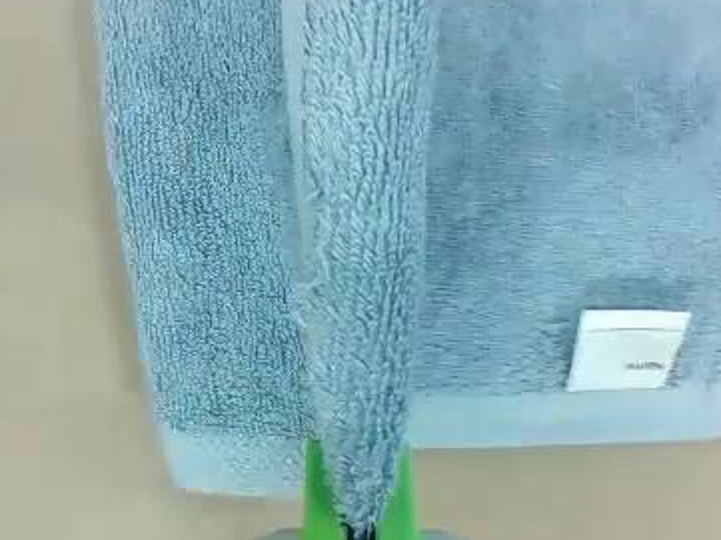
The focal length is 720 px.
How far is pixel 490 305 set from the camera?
0.199 meters

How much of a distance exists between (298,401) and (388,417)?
0.072 meters

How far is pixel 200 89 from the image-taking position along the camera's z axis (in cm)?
16.6

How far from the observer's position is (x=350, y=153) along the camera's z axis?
4.75 inches

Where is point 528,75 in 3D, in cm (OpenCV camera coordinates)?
(4.3, -5.0, 17.6)

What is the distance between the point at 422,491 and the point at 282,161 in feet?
0.376

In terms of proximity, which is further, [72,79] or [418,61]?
[72,79]

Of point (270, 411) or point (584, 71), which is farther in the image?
point (270, 411)

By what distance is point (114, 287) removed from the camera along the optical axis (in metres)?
0.195

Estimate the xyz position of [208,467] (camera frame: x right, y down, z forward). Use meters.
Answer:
(-0.046, 0.060, 0.211)

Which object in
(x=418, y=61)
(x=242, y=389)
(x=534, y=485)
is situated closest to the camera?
(x=418, y=61)

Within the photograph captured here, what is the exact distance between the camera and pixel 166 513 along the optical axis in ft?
0.736

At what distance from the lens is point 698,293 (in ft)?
0.650

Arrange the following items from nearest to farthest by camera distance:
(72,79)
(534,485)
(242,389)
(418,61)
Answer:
(418,61), (72,79), (242,389), (534,485)

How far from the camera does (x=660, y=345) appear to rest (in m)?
0.204

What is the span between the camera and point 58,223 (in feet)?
0.620

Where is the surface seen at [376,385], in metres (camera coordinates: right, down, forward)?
(0.003, 0.021, 0.130)

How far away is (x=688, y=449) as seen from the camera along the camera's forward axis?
0.719ft

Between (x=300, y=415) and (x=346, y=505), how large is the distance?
0.247 ft

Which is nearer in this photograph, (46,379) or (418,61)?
(418,61)

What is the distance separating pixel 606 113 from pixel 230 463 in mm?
146

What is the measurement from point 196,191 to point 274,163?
0.068 feet

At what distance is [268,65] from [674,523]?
0.662ft
